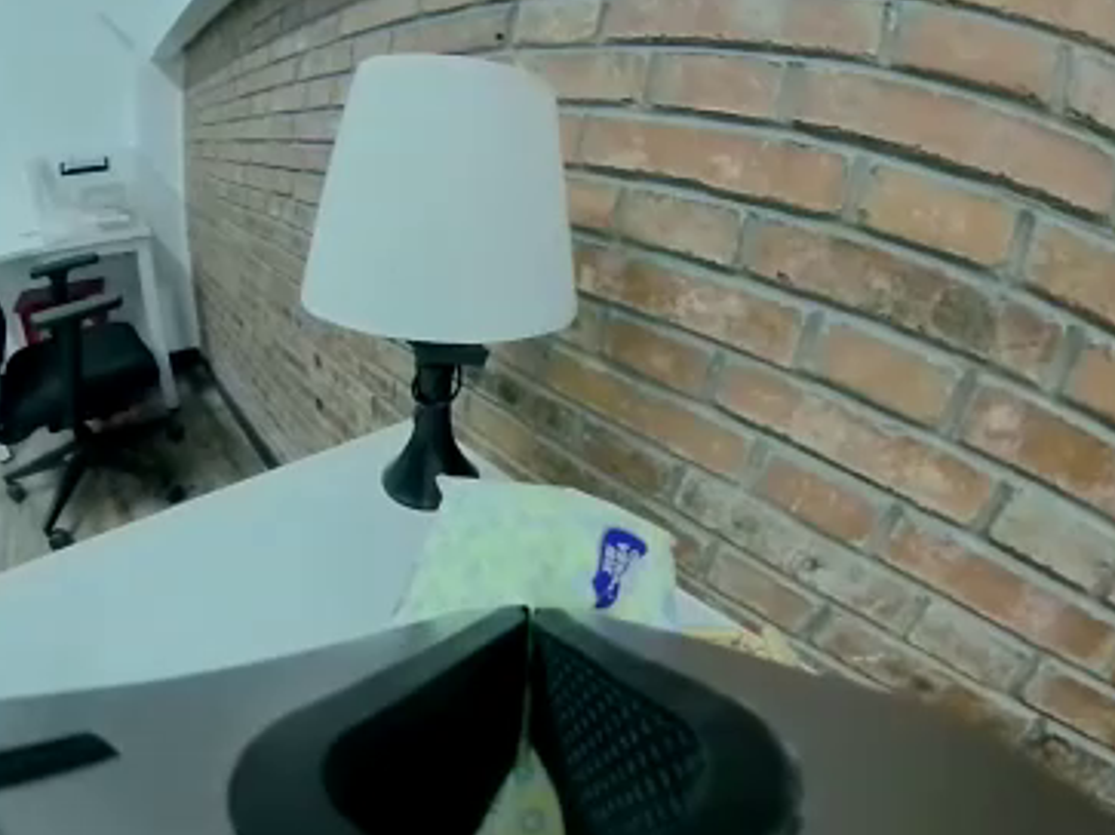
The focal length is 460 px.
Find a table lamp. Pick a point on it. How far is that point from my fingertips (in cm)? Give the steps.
Where the fingertips would meet: at (512, 606), depth: about 10.7 cm
Table lamp: at (440, 250), depth: about 26.1 cm
Forward = object depth - fingertip depth = 26.1 - 10.7 = 15.4 cm
Right of the fingertips: about -5.1 cm
Down from the fingertips: about -13.3 cm
Straight-line distance = sqrt(forward^2 + right^2 + down^2) = sqrt(15.4^2 + (-5.1)^2 + (-13.3)^2) = 21.0 cm
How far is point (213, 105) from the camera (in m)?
1.19
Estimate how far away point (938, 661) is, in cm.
29.6
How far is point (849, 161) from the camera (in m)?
0.28
